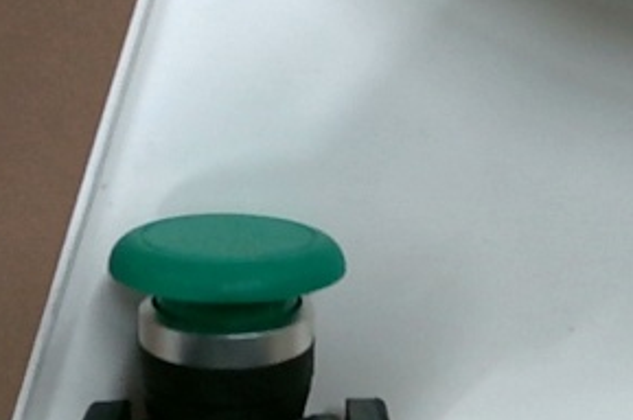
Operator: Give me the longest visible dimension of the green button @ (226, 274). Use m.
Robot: 0.039 m
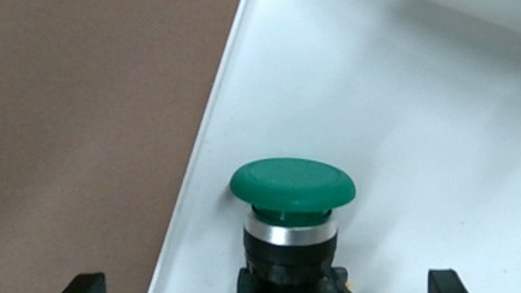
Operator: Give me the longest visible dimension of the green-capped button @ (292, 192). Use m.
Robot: 0.043 m
